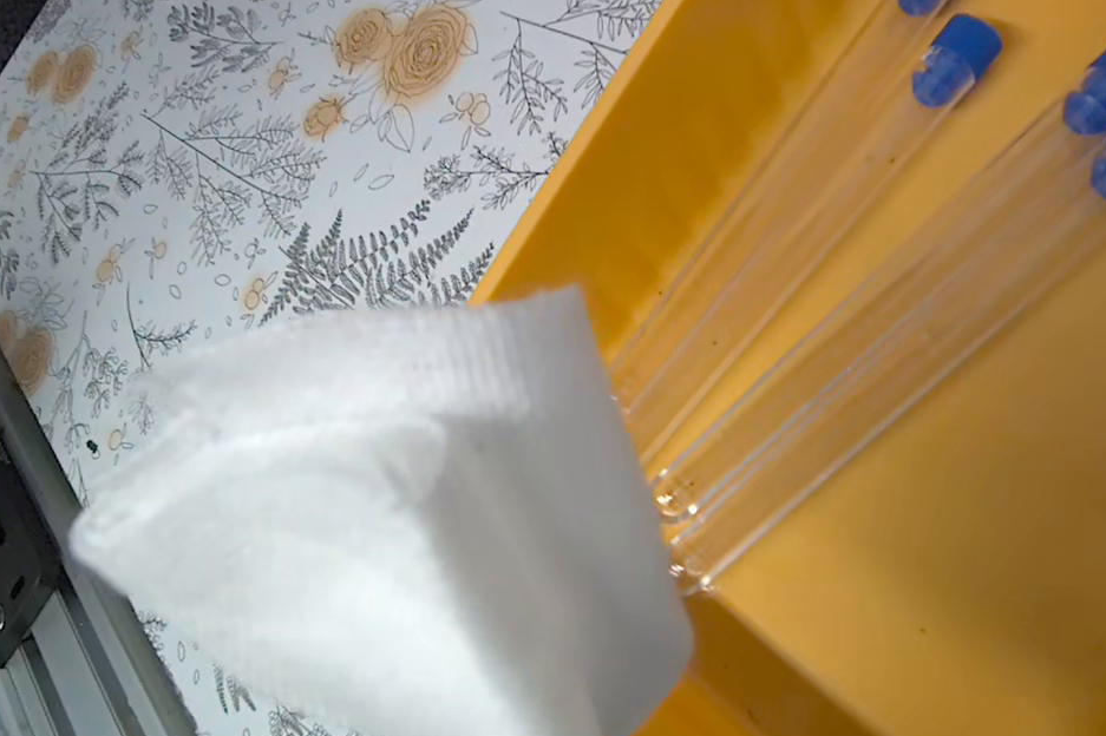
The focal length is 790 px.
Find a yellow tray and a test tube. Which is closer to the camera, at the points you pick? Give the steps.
Yellow tray: pixel (1041, 639), depth ~ 17.9 cm
Test tube: pixel (845, 149), depth ~ 23.0 cm
Compare the depths: 17.9 < 23.0
Answer: yellow tray
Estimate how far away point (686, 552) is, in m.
0.223
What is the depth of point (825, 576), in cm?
20.4
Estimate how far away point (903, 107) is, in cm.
22.5
